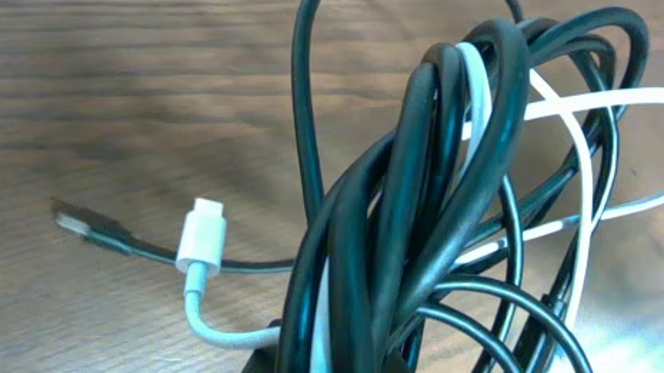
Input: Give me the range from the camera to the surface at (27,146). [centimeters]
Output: Maybe 21.9 centimeters.
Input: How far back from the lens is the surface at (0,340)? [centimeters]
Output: 19.8 centimeters.
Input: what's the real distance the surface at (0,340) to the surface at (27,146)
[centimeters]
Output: Just about 8.8 centimeters.
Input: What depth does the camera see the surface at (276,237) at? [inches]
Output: 10.5 inches from the camera.
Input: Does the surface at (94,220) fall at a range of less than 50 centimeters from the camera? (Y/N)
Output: Y.
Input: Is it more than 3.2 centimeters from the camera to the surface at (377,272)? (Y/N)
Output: Y.
